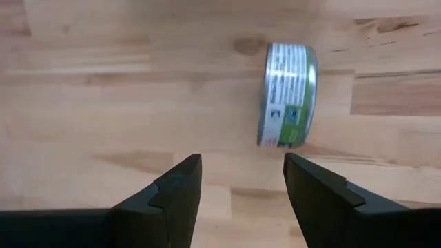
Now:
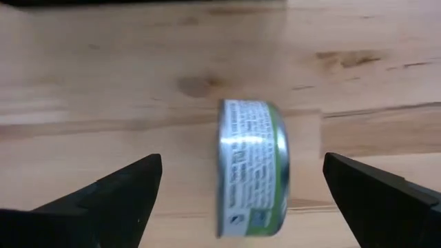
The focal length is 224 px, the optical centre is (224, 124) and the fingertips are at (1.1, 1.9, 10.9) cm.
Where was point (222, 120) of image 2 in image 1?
[269, 55]
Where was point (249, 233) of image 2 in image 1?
[283, 132]
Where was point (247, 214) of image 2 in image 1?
[283, 110]
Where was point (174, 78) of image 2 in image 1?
[231, 39]
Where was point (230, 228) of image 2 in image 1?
[269, 124]
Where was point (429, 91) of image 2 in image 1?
out of view
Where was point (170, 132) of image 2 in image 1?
[225, 85]
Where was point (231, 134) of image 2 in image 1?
[275, 62]
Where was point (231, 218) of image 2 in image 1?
[270, 113]
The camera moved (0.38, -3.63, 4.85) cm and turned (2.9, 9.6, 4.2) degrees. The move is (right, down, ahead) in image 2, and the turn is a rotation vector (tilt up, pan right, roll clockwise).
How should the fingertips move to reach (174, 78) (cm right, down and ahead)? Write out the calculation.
Match in image 1: (231, 39)
Lens distortion: small
Without the rotation = (231, 39) rotated by (-2.9, -9.6, -4.2) degrees = (188, 52)
Parallax in y = 52 − 78 = -26 px
Pixels from centre = 52 − 124 = -72 px
Depth = (focal length × move down − pixels from centre × move ahead) ÷ parallax = (224 × (-3.63) − (-72) × 4.85) ÷ (-26) = (-813.12 − (-349.2)) ÷ (-26) = -463.92 ÷ (-26) = 17.8 cm
Right of the camera = (x − centre x) × depth ÷ focal length = (174 − 224) × 17.8 ÷ 224 = -4.0 cm
Down from the camera = (y − centre y) × depth ÷ focal length = (78 − 124) × 17.8 ÷ 224 = -3.7 cm
From the fingertips = (right, down, depth) − fingertips = (-4.0, -3.7, 17.8) − (1.1, 1.9, 10.9) = (-5.1, -5.6, 6.9) cm
Between the fingers? no
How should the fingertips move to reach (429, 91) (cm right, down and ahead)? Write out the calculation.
Match in image 1: out of view, so can't triangulate
Depth ≈ 18.4 cm
Right of the camera ≈ 17.0 cm
Down from the camera ≈ -2.8 cm
From the fingertips = (right, down, depth) − fingertips = (17.0, -2.8, 18.4) − (1.1, 1.9, 10.9) = (15.9, -4.7, 7.5) cm
Between the fingers? no
